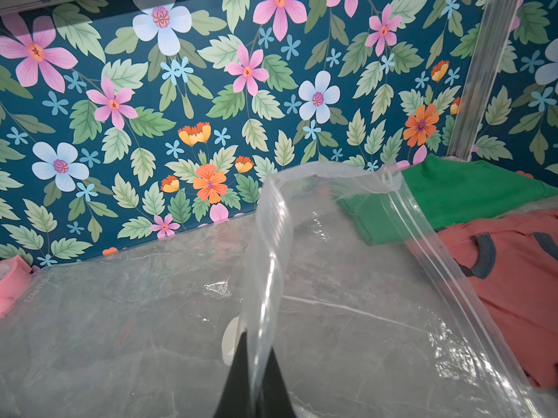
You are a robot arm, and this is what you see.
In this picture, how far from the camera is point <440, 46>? 0.472 m.
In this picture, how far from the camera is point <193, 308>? 0.328 m.
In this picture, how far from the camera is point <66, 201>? 0.408 m.
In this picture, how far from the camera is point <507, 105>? 0.494 m.
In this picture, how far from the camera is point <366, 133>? 0.517 m.
